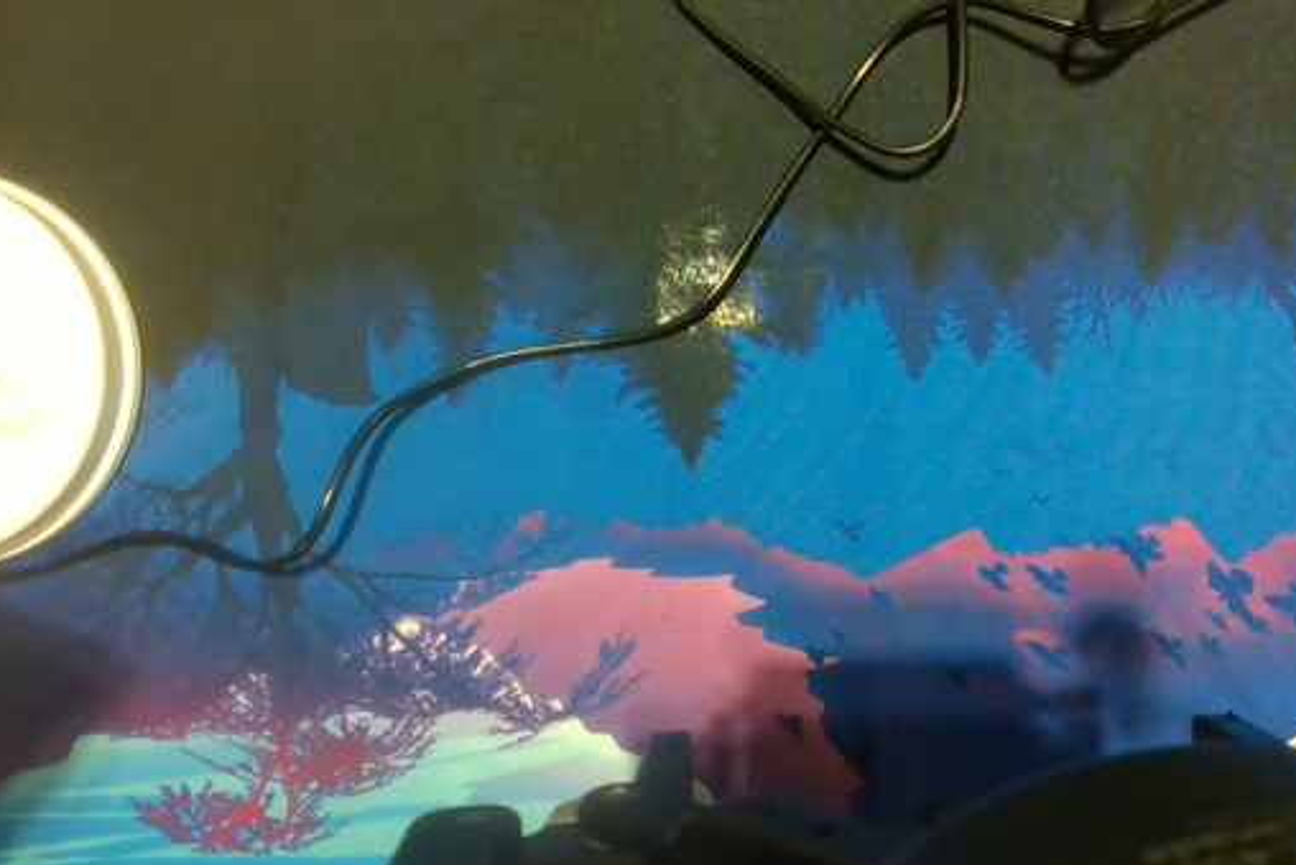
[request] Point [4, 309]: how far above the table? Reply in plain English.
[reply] Point [4, 309] is 0.025 m above the table.
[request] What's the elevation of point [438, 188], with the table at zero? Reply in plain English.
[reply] Point [438, 188] is 0.000 m above the table.
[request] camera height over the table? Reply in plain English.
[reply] The lens's height over the table is 0.426 m.
